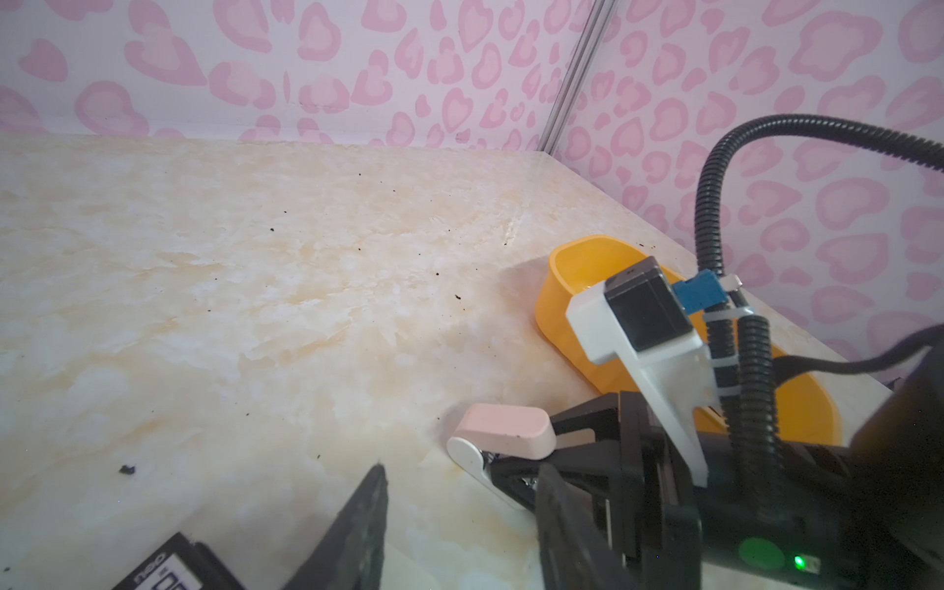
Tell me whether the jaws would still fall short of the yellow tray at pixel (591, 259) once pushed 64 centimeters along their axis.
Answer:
no
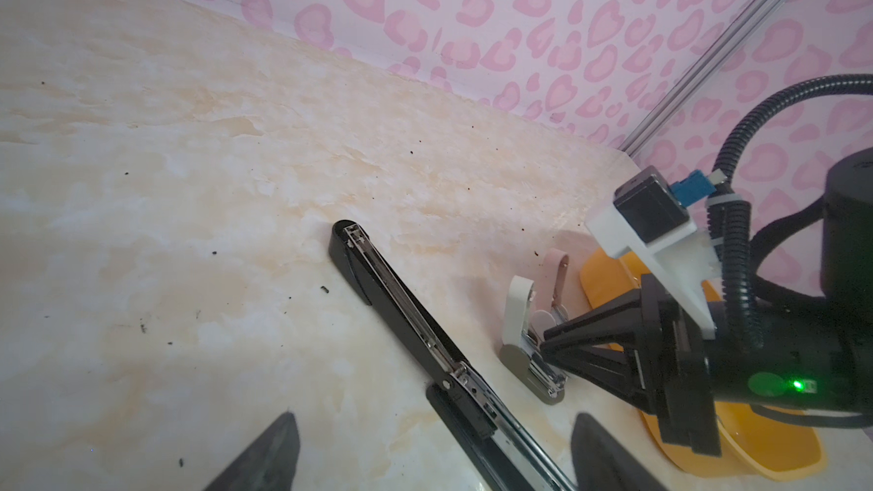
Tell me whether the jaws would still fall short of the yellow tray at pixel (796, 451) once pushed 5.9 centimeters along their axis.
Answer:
yes
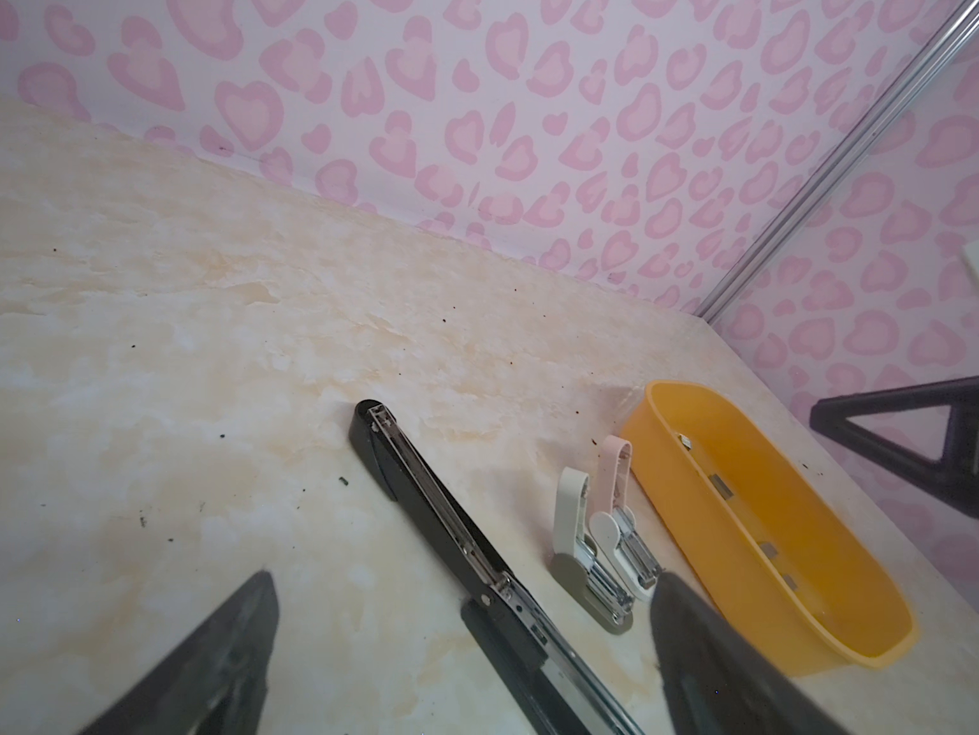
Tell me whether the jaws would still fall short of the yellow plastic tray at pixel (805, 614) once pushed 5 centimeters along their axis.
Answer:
yes
